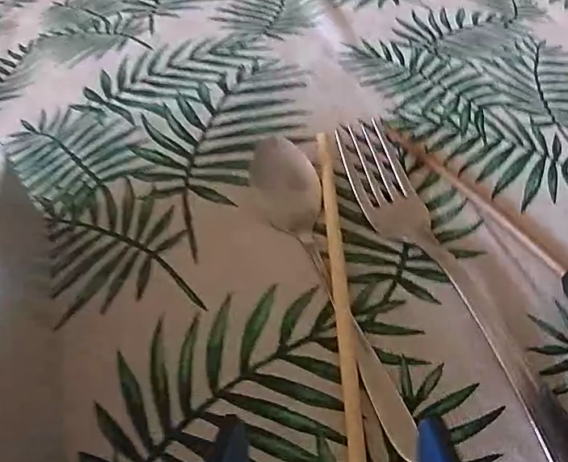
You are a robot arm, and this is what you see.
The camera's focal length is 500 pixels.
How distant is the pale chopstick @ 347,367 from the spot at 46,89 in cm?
26.2 cm

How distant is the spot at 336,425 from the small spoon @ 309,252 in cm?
7.0 cm

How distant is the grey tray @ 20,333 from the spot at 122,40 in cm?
25.2 cm

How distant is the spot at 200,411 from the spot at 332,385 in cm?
4.5 cm

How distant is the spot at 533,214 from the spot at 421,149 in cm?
6.2 cm

